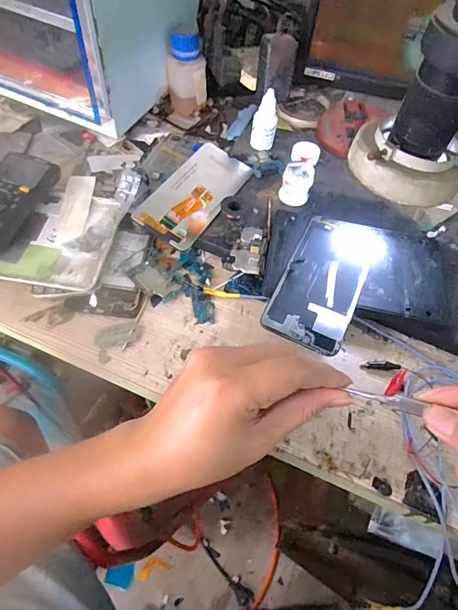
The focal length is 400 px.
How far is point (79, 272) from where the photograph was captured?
1.329 ft

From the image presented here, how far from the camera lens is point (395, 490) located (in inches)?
12.86

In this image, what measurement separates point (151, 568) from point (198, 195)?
88.1cm

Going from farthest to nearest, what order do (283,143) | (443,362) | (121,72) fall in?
(283,143)
(121,72)
(443,362)

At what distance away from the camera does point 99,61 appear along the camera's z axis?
0.43 metres

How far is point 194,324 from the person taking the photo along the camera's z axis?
15.66 inches

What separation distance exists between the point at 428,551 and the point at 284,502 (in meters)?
0.45

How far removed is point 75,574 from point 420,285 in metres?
0.52

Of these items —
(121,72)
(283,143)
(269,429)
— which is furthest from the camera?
(283,143)

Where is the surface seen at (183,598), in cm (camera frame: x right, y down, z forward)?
(-9.9, 64.4, 87.4)

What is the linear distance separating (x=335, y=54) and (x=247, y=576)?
1.02m

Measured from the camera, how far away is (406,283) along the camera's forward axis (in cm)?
39.4

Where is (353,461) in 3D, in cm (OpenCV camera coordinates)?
(10.5, 13.2, 33.6)

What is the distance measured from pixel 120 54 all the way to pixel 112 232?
0.672 feet

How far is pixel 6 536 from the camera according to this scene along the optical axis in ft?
0.95

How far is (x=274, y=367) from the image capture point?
0.787ft

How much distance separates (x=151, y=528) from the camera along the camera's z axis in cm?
71.7

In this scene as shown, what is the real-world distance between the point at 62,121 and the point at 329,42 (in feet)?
1.17

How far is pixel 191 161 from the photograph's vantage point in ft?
1.54

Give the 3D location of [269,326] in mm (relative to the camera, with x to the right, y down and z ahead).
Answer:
(37, 19, 358)

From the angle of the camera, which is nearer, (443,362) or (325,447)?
(325,447)

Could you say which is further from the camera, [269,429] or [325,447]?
[325,447]

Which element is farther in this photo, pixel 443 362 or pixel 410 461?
pixel 443 362
